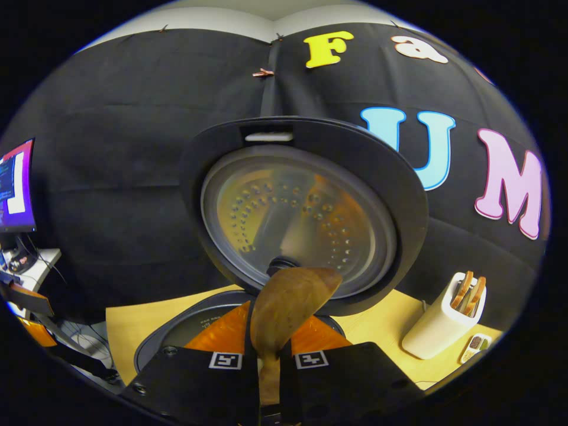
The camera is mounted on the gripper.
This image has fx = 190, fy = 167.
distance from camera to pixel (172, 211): 742 mm.
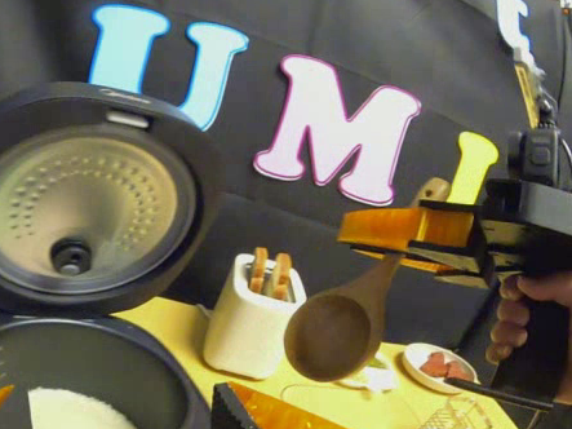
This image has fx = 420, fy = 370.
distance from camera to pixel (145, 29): 757 mm.
